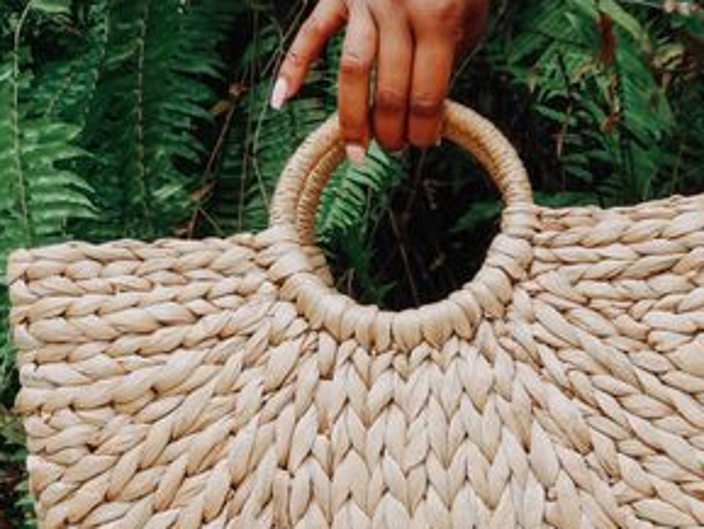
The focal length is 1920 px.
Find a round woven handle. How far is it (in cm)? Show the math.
Position in the image: (330, 157)
Endpoints: (276, 184), (515, 149)
Apparent size = √((515 - 276)² + (184 - 149)²) = 242 px
Physical size ≈ 13.6 cm
Distance from the camera = focal length · physical size / apparent size = 1920 · 13.6 / 242 = 107.9 cm
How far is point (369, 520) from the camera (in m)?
1.01
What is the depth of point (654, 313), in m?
1.05
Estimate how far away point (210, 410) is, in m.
1.04
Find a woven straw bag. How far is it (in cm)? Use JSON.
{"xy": [417, 486], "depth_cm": 101.0}
